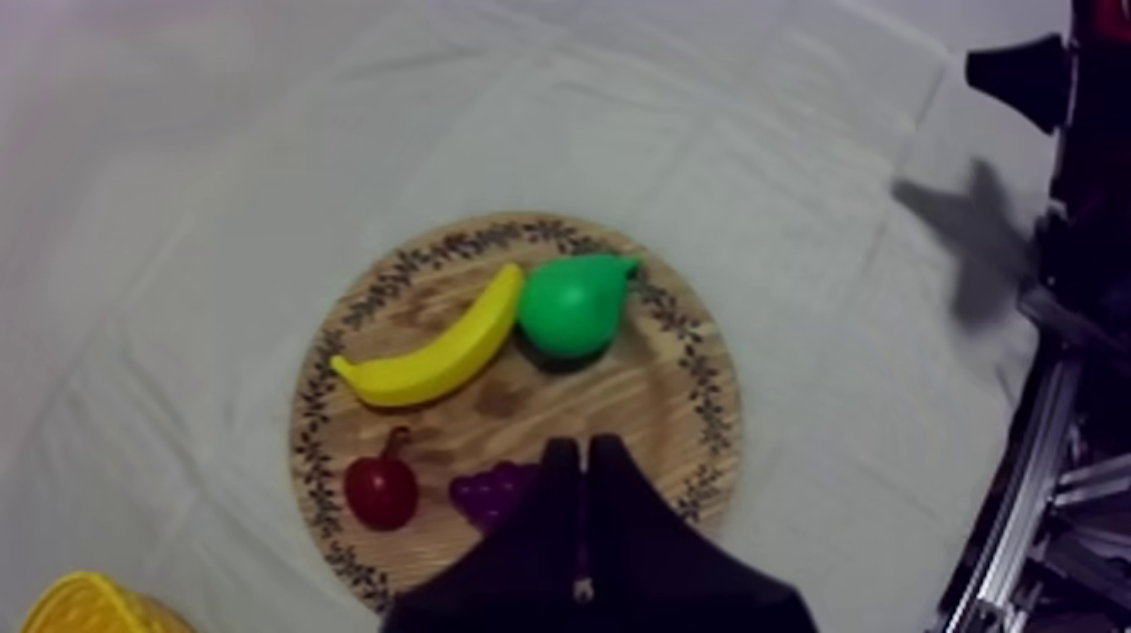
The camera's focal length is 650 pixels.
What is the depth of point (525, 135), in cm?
55.3
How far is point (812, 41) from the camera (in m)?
0.578
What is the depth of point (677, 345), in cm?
46.0
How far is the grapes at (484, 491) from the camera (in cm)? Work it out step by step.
True size ~ 4.6 cm
Endpoints: (463, 513), (513, 463)
Size in pixels = sqrt((513 - 463)**2 + (513 - 463)**2) = 71 px
Depth = focal length * true size / size in pixels = 650 * 4.6 / 71 = 42.1 cm
